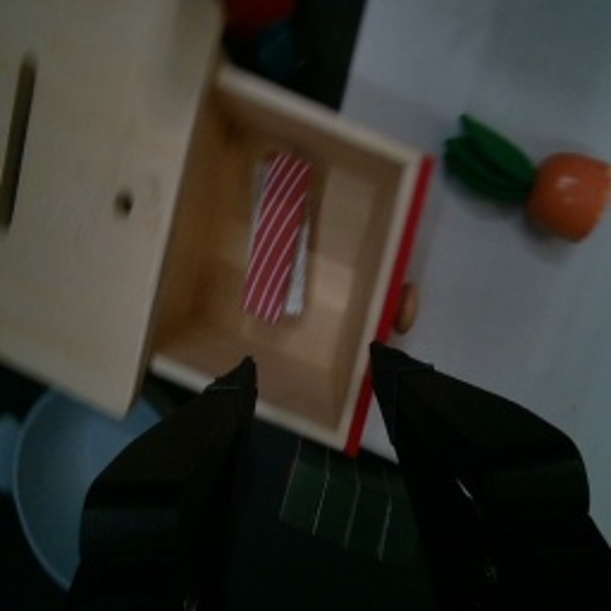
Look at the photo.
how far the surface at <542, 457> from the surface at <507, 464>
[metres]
About 0.007 metres.
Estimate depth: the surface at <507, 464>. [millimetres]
About 72 millimetres.
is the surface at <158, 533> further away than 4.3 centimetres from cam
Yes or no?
Yes.
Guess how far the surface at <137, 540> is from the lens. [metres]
About 0.069 metres.
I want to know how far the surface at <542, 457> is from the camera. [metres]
About 0.073 metres.
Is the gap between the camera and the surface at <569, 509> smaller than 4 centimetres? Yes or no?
No.
